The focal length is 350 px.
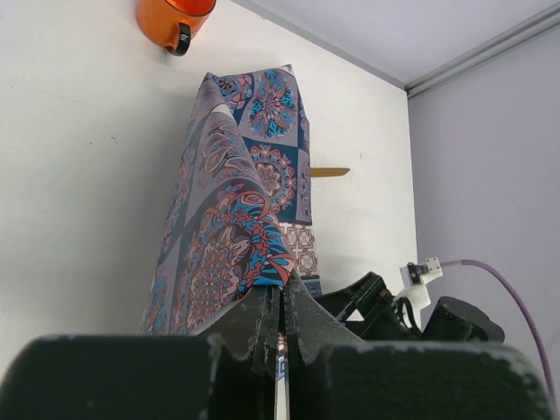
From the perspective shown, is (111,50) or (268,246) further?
(111,50)

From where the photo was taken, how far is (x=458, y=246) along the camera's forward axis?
2.306 feet

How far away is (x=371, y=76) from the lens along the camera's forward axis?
775 mm

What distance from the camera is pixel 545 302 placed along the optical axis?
0.58 m

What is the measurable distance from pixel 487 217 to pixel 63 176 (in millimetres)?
695

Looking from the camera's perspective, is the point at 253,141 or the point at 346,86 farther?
the point at 346,86

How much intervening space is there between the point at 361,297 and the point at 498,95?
0.51 metres

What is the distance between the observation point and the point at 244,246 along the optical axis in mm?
140

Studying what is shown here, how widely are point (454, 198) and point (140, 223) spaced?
601 millimetres

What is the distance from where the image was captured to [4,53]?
0.39 metres

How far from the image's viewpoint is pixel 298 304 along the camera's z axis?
9.5 centimetres

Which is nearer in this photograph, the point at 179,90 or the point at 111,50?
the point at 111,50

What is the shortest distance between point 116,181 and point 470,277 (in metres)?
0.64

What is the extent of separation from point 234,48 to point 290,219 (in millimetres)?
293

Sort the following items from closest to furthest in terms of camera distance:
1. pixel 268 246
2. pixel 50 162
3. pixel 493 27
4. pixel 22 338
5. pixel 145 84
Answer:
pixel 22 338, pixel 268 246, pixel 50 162, pixel 145 84, pixel 493 27

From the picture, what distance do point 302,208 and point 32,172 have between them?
14.10 inches

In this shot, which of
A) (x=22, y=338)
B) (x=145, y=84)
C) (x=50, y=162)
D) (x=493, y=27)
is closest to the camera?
(x=22, y=338)

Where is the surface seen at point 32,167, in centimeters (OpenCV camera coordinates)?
(-27.5, -4.8, 38.8)

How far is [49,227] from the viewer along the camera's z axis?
1.271 feet

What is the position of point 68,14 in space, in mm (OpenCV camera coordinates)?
(-262, -241, 435)

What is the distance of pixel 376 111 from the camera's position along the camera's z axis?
2.514ft

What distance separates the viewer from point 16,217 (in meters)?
0.37

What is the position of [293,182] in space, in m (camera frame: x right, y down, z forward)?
(0.020, -0.041, 0.533)
